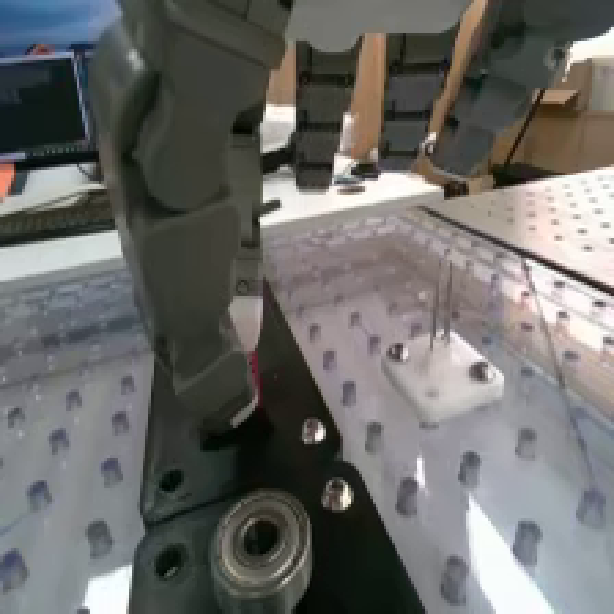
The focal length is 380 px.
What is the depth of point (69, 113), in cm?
83.8
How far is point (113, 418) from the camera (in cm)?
16.8
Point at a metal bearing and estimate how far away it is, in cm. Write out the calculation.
Position in the image: (245, 568)
Opposite edges: (212, 552), (311, 552)
Apparent size = 311 - 212 = 99 px
Physical size ~ 2.3 cm
Distance = focal length * physical size / apparent size = 380 * 2.3 / 99 = 8.8 cm
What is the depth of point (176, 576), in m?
0.10
